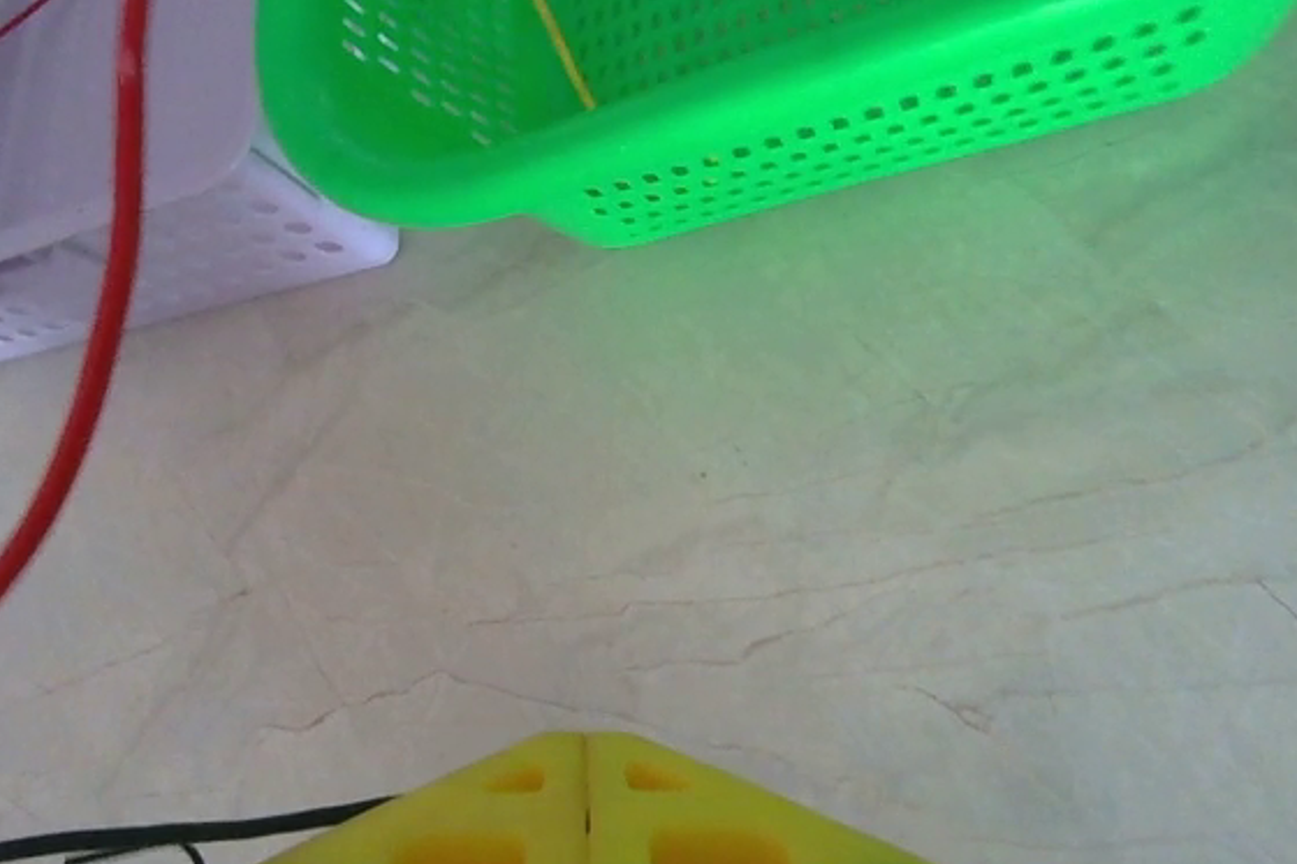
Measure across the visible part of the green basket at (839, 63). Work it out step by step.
True size: about 22.6 cm
Edges: (260, 62), (1242, 62)
Size in pixels = 1242 - 260 = 982 px
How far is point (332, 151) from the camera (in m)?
0.204
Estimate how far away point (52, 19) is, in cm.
44.8
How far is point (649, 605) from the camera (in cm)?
24.6
